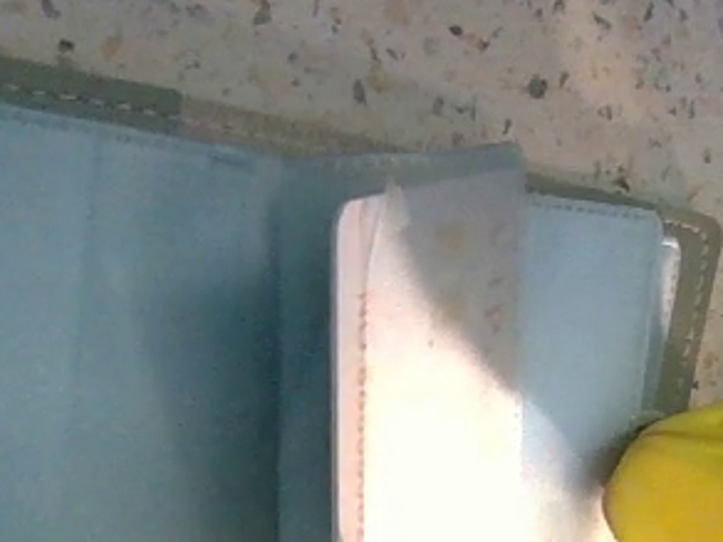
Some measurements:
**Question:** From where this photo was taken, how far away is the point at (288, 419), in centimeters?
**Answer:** 11.0 cm.

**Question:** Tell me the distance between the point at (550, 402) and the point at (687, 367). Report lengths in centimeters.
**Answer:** 4.4 cm.

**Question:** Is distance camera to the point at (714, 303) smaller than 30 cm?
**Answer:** Yes.

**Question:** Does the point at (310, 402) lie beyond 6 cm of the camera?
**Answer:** Yes.

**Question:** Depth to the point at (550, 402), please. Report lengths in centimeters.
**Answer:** 14.0 cm.

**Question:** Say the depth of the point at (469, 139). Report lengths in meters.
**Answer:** 0.135 m.

